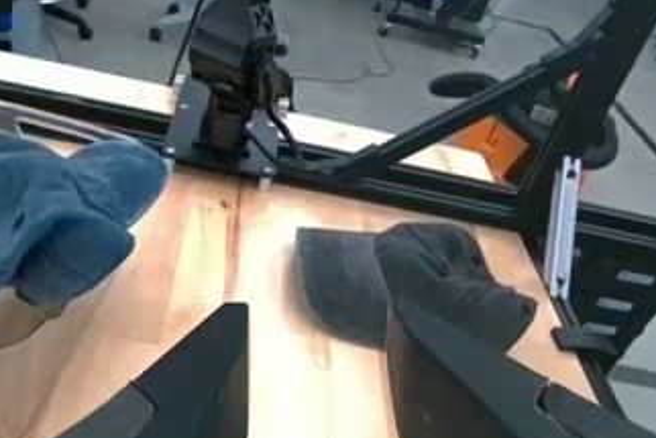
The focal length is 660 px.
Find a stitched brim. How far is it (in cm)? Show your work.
Pixel: (345, 290)
Opposite edges: (302, 288), (386, 288)
Span in pixels = 386 - 302 = 84 px
Physical span ~ 7.3 cm
Distance from the camera = focal length * physical span / span in pixels = 660 * 7.3 / 84 = 57.4 cm
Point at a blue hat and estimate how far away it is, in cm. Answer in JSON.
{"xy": [15, 214], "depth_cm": 39.5}
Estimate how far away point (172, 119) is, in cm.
75.6
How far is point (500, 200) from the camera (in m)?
0.79
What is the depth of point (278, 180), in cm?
74.2
